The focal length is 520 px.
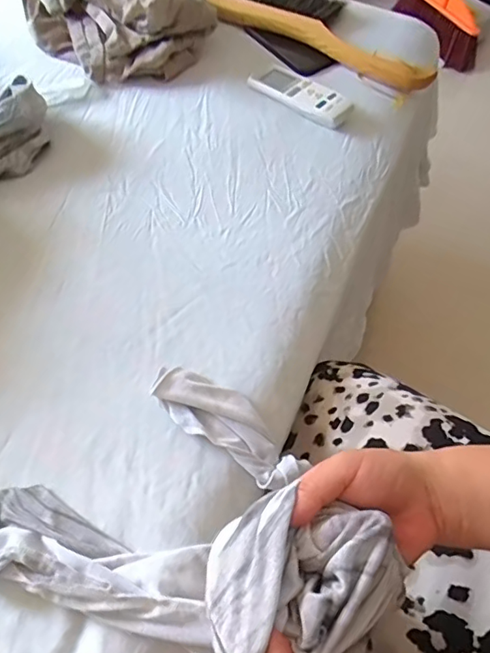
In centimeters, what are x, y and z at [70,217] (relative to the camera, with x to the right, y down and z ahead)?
(-20.5, -12.6, 63.1)

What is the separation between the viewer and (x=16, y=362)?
529 millimetres

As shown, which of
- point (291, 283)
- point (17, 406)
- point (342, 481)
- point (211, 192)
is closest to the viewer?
point (342, 481)

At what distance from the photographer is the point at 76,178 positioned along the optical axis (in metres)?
0.672

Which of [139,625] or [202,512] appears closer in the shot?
[139,625]

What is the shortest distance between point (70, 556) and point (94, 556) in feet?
0.060

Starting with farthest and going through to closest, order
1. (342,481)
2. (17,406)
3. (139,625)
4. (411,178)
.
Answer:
(411,178) → (17,406) → (139,625) → (342,481)

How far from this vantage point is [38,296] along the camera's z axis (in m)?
0.570

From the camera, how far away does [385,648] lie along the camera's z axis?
0.383 metres

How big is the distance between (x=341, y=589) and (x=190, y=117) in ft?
2.095

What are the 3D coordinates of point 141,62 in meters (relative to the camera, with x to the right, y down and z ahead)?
(-0.143, -0.367, 0.760)

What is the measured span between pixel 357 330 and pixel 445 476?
1.814ft

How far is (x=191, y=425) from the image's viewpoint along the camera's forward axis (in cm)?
47.1

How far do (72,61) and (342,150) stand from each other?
0.428m

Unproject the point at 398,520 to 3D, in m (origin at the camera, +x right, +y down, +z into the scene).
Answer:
(0.096, 0.122, 0.317)

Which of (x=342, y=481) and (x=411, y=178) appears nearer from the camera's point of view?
(x=342, y=481)

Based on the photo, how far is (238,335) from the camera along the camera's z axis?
540 millimetres

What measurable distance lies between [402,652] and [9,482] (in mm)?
358

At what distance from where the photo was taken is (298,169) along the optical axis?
2.215 ft

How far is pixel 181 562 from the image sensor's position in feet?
1.341

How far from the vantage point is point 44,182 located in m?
0.669

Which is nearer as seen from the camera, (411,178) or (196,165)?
(196,165)

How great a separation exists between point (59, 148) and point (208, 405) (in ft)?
1.429
